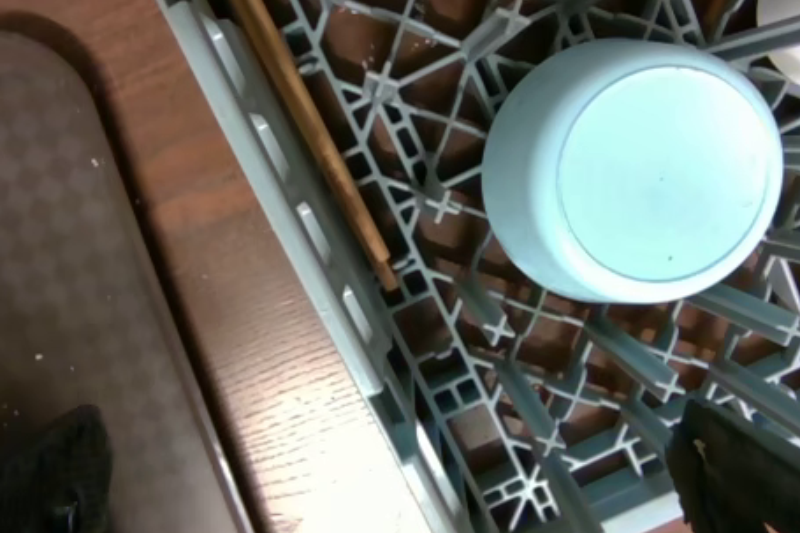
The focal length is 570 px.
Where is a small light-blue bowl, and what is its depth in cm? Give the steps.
Pixel: (633, 167)
Endpoints: (632, 41), (632, 303)
Apparent span = 303 - 41 = 262 px
Actual span ≈ 10.0 cm
Depth = focal length * actual span / apparent span = 570 * 10.0 / 262 = 21.8 cm
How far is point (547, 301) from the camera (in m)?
0.311
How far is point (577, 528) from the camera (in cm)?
25.8
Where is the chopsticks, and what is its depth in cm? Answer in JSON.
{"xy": [290, 97], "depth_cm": 27.2}
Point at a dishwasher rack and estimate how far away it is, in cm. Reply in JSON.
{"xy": [354, 326], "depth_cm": 22.1}
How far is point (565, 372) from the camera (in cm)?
31.4
